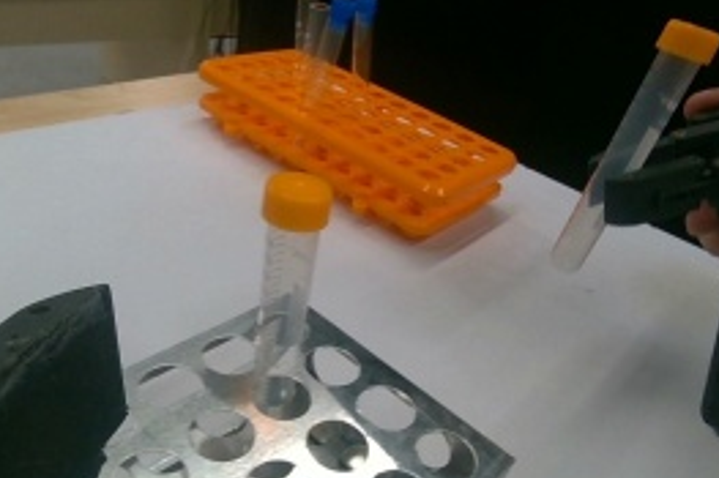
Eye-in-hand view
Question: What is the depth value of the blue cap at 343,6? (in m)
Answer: approx. 0.394 m

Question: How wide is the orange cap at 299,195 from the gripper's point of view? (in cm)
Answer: approx. 2.0 cm

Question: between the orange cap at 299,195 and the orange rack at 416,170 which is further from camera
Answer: the orange rack

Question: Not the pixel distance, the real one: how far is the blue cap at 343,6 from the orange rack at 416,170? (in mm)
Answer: approx. 119 mm

